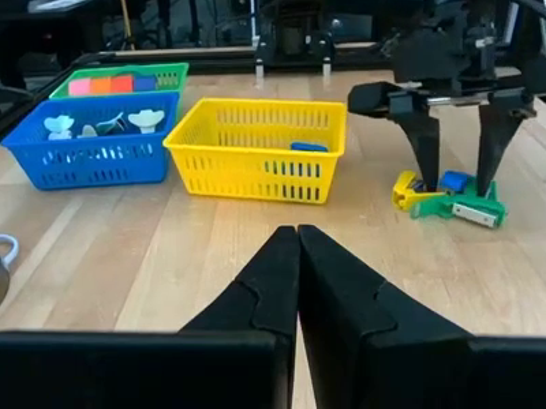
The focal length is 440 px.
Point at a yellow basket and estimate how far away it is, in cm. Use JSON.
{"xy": [235, 135], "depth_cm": 48.2}
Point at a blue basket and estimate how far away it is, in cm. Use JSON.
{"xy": [122, 158], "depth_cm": 40.8}
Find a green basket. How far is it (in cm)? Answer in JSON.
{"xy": [161, 72], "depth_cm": 58.6}
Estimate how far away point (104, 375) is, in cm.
3.5
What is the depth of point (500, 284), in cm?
28.8
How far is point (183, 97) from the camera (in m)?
0.638
